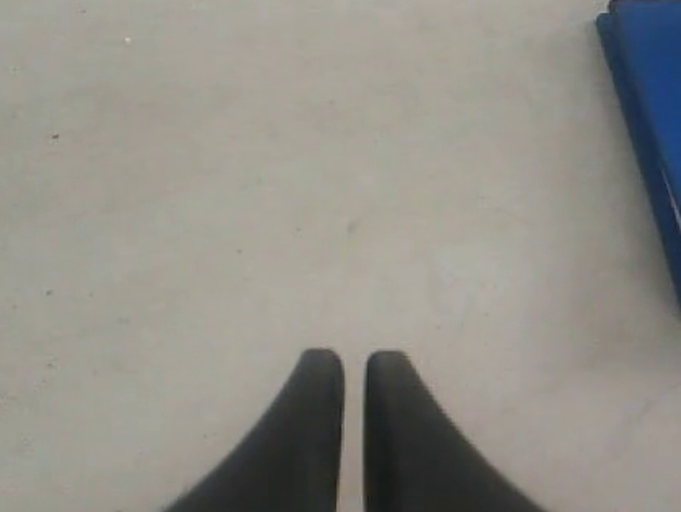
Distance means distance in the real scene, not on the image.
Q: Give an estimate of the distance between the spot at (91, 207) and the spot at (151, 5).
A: It comes to 10.3 cm.
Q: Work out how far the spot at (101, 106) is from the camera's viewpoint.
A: Somewhere near 32.1 cm.
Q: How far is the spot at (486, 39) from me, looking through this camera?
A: Roughly 35.8 cm from the viewpoint.
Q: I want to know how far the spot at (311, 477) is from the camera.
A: Close to 8.0 cm.
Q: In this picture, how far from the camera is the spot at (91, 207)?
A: I'd say 30.0 cm.
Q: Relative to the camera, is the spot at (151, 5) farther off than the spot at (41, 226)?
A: yes
